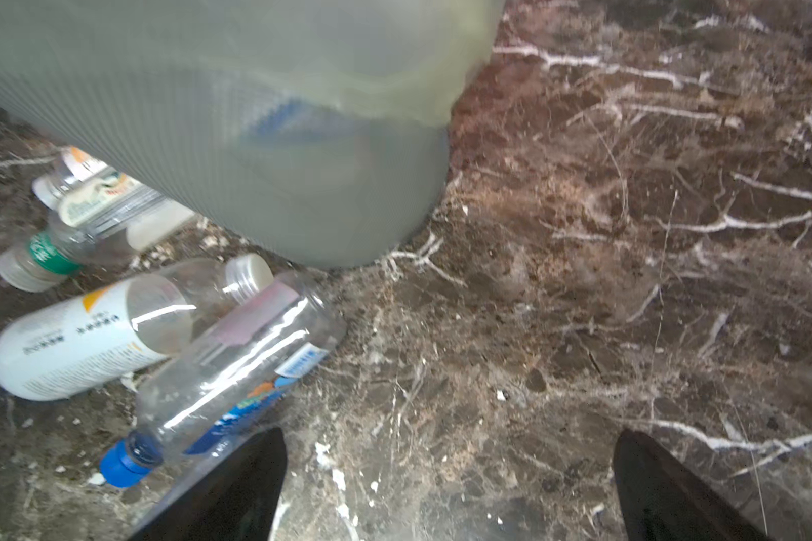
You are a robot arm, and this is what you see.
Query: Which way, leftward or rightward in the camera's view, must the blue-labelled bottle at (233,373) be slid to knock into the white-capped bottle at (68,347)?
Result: Leftward.
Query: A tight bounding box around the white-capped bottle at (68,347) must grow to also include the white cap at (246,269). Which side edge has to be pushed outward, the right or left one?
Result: Right.
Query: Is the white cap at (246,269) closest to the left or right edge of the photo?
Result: Left.
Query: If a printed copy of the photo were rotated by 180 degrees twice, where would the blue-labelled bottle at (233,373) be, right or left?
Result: Left.
